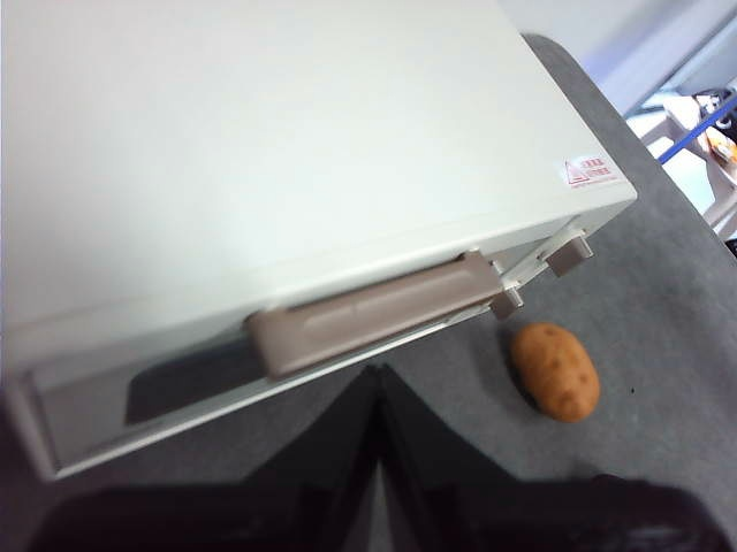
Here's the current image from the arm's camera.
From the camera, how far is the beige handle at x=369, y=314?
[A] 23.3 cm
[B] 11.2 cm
[A]
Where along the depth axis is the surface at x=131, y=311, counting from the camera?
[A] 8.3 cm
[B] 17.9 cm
[B]
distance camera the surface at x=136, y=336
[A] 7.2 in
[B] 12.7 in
[A]
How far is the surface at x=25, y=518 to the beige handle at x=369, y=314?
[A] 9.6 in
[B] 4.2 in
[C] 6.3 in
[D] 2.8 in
[A]
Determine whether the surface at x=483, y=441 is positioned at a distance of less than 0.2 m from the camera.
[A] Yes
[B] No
[B]
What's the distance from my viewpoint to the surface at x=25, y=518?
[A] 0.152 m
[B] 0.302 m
[B]
